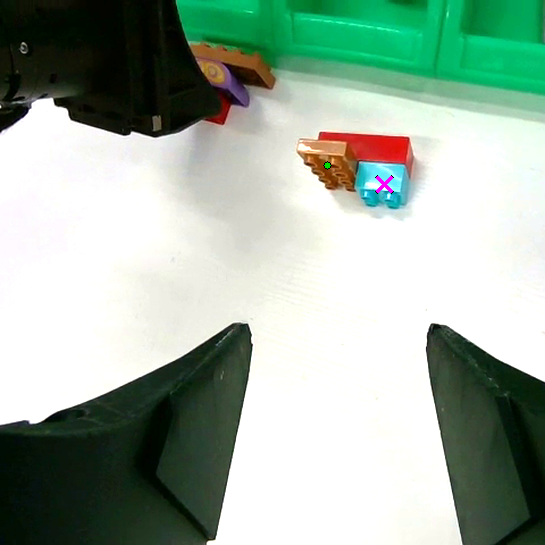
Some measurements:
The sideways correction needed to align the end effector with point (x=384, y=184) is 3 cm to the right.
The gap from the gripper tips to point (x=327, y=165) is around 16 cm.
